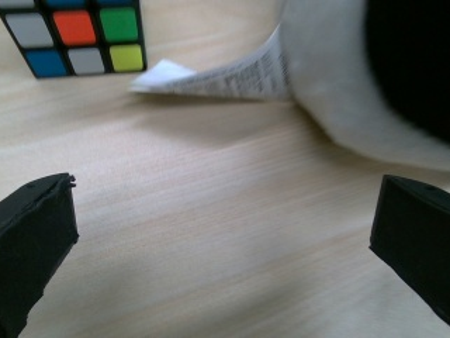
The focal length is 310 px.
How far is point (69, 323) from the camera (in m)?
0.105
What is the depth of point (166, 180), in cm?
13.1
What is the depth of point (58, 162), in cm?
13.2
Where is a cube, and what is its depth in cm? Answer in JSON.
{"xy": [75, 34], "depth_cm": 13.2}
